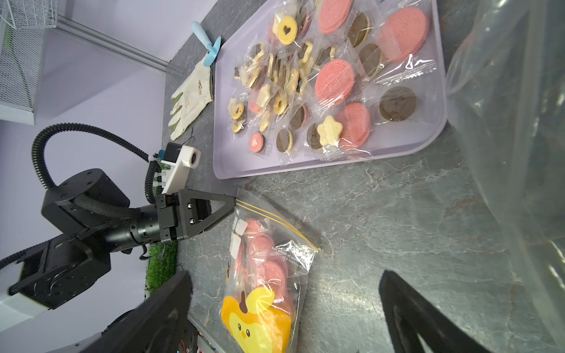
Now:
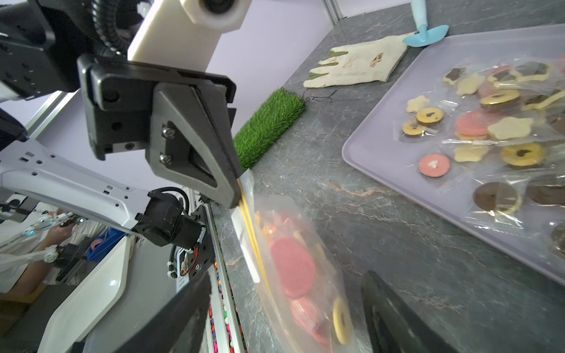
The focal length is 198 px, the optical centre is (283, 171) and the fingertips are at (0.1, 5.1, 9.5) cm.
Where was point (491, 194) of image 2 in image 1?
[279, 140]
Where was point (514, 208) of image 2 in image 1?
[290, 141]
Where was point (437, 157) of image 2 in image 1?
[254, 136]
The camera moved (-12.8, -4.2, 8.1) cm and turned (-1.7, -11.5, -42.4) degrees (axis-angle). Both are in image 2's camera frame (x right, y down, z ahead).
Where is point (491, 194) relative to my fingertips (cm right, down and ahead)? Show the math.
Match in image 1: (279, 140)
Lens distortion: small
With the camera's turn undone = (279, 140) rotated by (1.7, 11.5, 42.4) degrees = (341, 154)
Shift in x = 341 - 491 = -150 px
Pixels from centre = 341 - 283 = 58 px
Depth = (focal length * move right - pixels from centre * move ahead) / shift = (198 * (-12.8) - 58 * 8.1) / (-150) = (-2534.4 - 469.8) / (-150) = -3004.2 / (-150) = 20.0 cm
Right of the camera ~ 21.1 cm
Down from the camera ~ 2.2 cm
Offset = (right, down, depth) - fingertips = (21.1, 2.2, 20.0) - (0.1, 5.1, 9.5) = (21.0, -2.9, 10.5) cm
Between the fingers? no
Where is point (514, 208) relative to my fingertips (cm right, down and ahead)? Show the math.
Match in image 1: (290, 141)
Lens distortion: small
With the camera's turn undone = (290, 141) rotated by (1.7, 11.5, 42.4) degrees = (349, 162)
Shift in x = 349 - 514 = -165 px
Pixels from centre = 349 - 283 = 66 px
Depth = (focal length * move right - pixels from centre * move ahead) / shift = (198 * (-12.8) - 66 * 8.1) / (-165) = (-2534.4 - 534.6) / (-165) = -3069 / (-165) = 18.6 cm
Right of the camera ~ 21.8 cm
Down from the camera ~ 3.2 cm
Offset = (right, down, depth) - fingertips = (21.8, 3.2, 18.6) - (0.1, 5.1, 9.5) = (21.7, -1.9, 9.1) cm
Between the fingers? no
